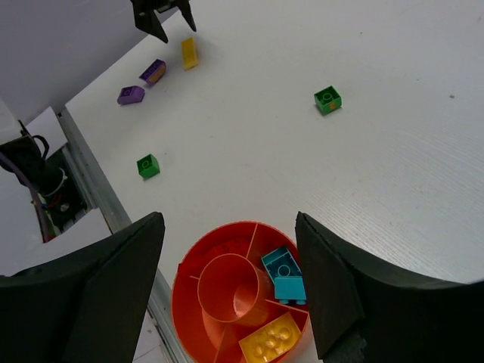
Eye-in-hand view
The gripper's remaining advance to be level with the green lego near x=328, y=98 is 0.326 meters.
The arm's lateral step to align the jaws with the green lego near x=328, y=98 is 0.142 meters to the right.
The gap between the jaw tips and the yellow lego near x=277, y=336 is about 0.207 meters.
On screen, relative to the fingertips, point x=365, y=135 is higher.
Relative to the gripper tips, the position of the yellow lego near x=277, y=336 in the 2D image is lower.
